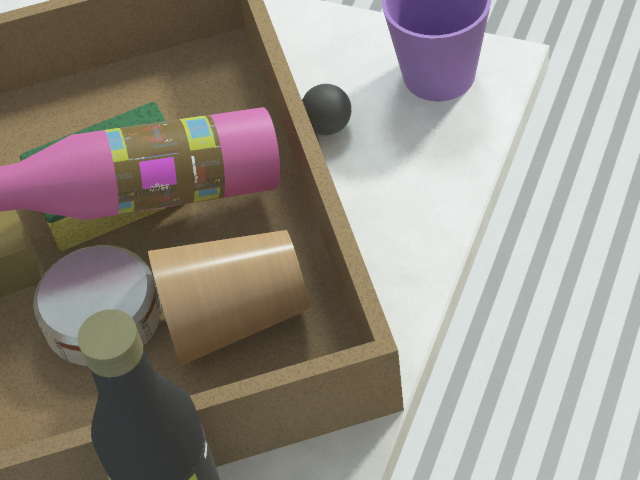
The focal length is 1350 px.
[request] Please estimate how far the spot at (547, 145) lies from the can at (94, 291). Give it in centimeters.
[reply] 141.5 cm
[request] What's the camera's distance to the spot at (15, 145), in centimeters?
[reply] 107.2 cm
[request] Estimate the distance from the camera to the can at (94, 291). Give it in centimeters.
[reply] 93.5 cm
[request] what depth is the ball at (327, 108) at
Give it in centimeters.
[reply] 102.0 cm
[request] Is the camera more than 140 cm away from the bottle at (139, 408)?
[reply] no
